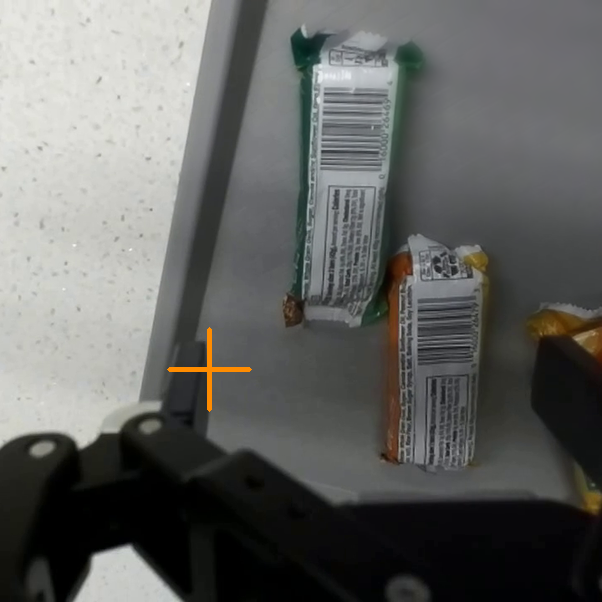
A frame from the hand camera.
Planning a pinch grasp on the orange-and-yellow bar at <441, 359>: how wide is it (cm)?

roughly 4.0 centimeters

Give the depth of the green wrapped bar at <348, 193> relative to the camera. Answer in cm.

roughly 26.3 centimeters

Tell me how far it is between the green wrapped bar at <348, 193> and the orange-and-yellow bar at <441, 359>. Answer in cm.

roughly 8.4 centimeters

